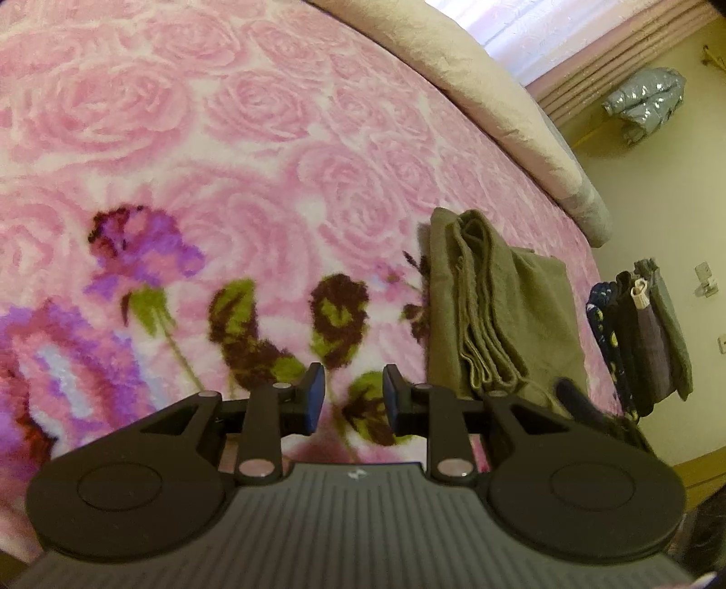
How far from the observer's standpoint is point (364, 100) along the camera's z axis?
1.154 feet

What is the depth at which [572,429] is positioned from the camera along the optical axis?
0.06 meters

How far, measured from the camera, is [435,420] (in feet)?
0.26

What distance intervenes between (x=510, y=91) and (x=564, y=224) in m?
0.38

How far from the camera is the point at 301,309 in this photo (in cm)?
17.8

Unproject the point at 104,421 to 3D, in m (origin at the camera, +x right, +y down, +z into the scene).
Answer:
(-0.095, 0.050, 0.094)

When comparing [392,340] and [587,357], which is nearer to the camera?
[392,340]

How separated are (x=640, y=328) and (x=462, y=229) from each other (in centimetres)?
56.0

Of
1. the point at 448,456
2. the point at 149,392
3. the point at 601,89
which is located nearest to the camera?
the point at 448,456

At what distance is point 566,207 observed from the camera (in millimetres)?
830

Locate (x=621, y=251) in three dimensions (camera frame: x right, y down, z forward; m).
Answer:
(1.426, -0.203, 1.399)

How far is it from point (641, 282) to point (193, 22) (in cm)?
84.9

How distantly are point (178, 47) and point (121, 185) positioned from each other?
0.17m

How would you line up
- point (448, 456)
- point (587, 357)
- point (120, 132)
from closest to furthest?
point (448, 456), point (120, 132), point (587, 357)

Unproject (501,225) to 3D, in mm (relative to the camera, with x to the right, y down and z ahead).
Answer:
(204, -90, 439)

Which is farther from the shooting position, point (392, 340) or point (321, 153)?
point (321, 153)

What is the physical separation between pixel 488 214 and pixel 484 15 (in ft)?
5.10

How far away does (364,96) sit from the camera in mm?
358

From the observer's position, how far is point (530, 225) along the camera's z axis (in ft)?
1.81

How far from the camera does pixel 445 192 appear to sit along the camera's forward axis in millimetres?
361

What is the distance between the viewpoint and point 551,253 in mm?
574

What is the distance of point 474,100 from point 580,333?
0.49 meters

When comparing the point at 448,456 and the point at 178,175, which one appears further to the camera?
the point at 178,175
